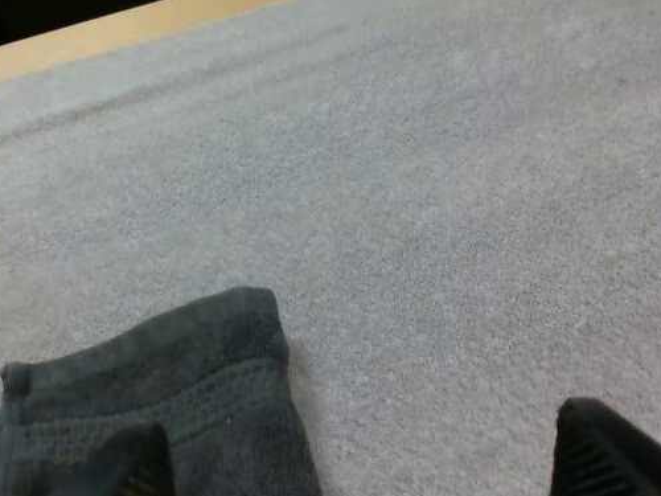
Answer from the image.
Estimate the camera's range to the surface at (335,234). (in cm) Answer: 35.8 cm from the camera.
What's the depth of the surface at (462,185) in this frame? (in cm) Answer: 37.0 cm or so.
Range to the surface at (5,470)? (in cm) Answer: I'd say 27.8 cm.
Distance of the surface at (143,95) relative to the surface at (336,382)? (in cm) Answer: About 23.3 cm, straight-line.
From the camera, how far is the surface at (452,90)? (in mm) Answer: Roughly 421 mm from the viewpoint.
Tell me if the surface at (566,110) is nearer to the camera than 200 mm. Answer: No.
